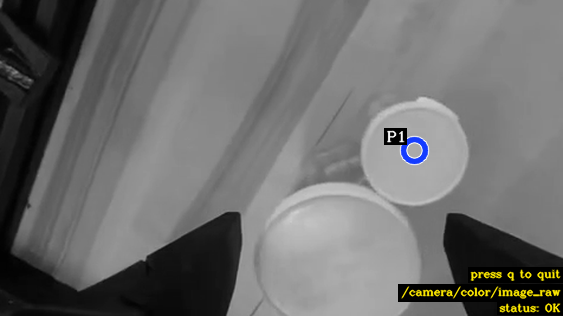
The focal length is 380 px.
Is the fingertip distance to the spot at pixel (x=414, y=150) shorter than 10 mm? no
